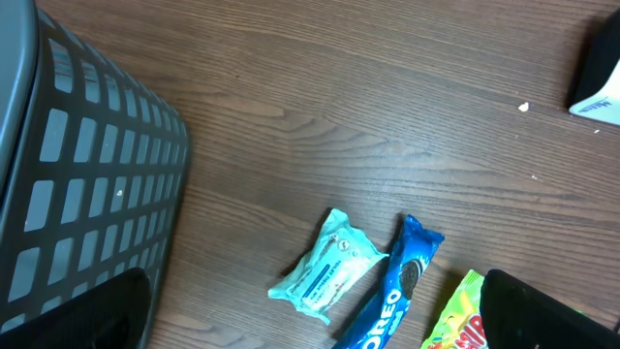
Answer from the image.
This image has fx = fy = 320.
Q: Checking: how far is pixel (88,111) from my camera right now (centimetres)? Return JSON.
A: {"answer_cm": 18.8}
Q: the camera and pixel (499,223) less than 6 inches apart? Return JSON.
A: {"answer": false}
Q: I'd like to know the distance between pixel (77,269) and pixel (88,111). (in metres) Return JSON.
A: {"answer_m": 0.107}
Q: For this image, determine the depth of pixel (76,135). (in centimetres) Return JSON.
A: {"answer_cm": 17.9}
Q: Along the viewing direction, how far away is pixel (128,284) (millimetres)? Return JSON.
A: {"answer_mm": 81}
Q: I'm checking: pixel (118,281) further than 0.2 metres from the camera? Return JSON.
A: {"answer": false}
